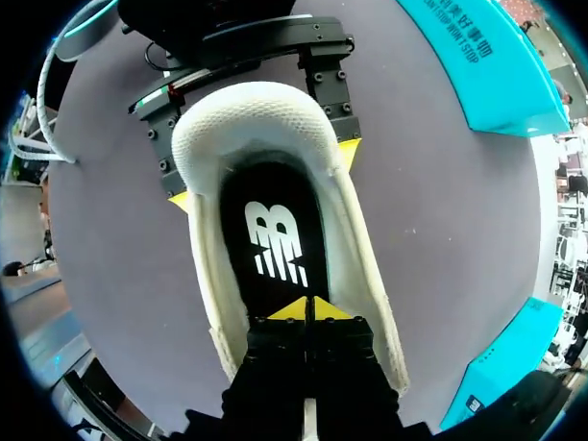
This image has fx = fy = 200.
- camera depth of the point at x=159, y=281: 0.16 m.
- which farther the point at x=211, y=271 or the black insole located at x=272, y=228: The black insole located at x=272, y=228.
- the point at x=152, y=273 distance from viewpoint: 0.15 m.
- depth reading for the point at x=463, y=178: 0.17 m.
- Euclidean distance the point at x=152, y=273 to the black insole located at x=272, y=228: 0.14 m.
